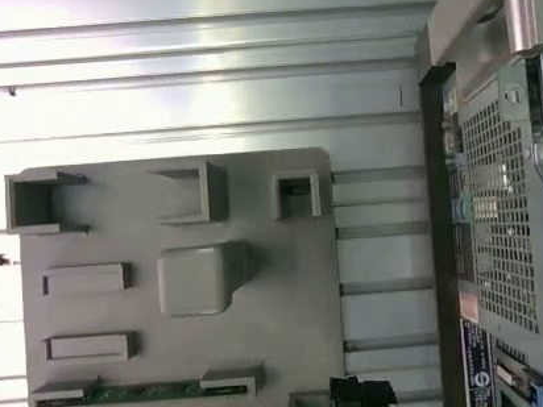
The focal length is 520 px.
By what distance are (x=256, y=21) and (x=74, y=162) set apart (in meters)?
0.16

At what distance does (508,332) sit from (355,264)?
130 mm

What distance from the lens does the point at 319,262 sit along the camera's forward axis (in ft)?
1.19

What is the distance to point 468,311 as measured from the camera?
1.052 ft

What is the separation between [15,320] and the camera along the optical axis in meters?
0.39

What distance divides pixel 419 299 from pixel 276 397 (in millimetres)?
120

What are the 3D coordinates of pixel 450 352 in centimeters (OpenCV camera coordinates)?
(12.0, 10.0, 34.0)

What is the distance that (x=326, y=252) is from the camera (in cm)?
36.2

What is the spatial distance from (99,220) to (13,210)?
0.05m

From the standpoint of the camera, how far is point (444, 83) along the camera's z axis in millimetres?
339

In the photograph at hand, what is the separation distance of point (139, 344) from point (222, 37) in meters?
0.22

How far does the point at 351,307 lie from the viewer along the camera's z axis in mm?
364

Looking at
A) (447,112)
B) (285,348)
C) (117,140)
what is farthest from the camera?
(117,140)

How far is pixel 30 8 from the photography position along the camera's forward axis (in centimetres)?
39.4

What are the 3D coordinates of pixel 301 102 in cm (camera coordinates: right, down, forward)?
(2.2, -7.2, 37.4)

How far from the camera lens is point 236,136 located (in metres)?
0.38

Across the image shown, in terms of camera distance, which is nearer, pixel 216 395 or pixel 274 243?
pixel 216 395

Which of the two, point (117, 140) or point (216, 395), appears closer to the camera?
point (216, 395)

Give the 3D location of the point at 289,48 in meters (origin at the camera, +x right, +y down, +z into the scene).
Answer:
(0.013, -0.112, 0.376)

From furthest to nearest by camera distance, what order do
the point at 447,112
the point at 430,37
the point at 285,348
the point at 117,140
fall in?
the point at 117,140, the point at 285,348, the point at 447,112, the point at 430,37

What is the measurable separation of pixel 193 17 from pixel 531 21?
0.25 metres

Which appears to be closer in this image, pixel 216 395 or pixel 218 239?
pixel 216 395

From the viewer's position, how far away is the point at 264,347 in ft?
1.19
